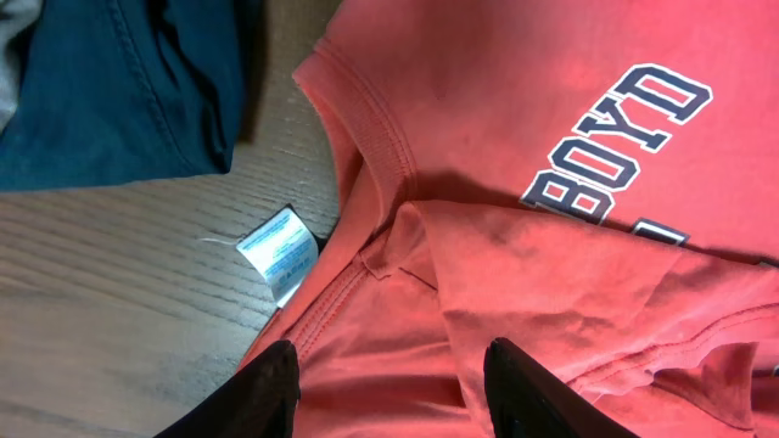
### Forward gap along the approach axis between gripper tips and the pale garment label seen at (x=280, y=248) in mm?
95 mm more.

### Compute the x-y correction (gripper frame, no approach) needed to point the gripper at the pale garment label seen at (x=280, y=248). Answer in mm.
Aligning the claw with the pale garment label seen at (x=280, y=248) in the end effector's frame takes 54 mm to the left and 25 mm down.

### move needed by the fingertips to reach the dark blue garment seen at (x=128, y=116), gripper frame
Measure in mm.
92 mm to the left, 44 mm up and 69 mm forward, relative to the hand.

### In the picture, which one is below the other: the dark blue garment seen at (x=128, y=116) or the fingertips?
The fingertips appear below the dark blue garment seen at (x=128, y=116) in the picture.

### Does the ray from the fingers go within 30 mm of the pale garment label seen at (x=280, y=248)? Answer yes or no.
no

